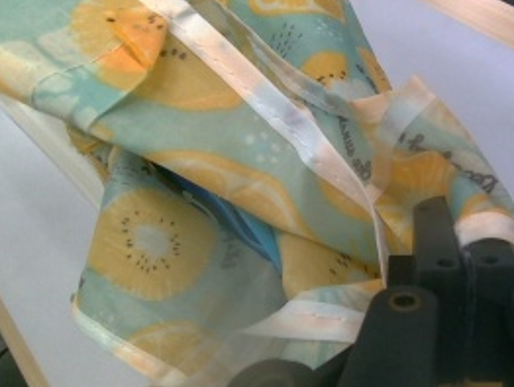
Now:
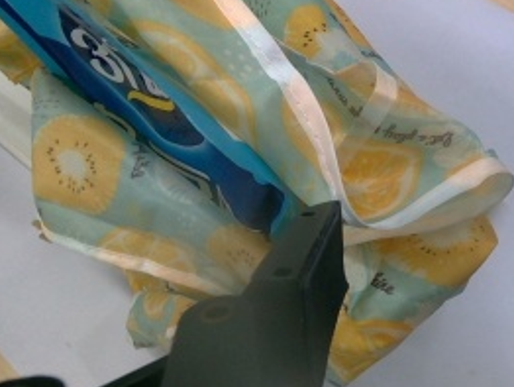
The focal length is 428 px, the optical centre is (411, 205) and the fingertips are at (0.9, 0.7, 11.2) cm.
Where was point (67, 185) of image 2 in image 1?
[136, 261]
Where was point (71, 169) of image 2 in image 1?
[147, 246]
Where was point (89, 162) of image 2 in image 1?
[173, 242]
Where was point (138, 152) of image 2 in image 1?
[228, 239]
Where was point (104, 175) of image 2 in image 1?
[189, 259]
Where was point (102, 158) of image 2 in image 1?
[191, 240]
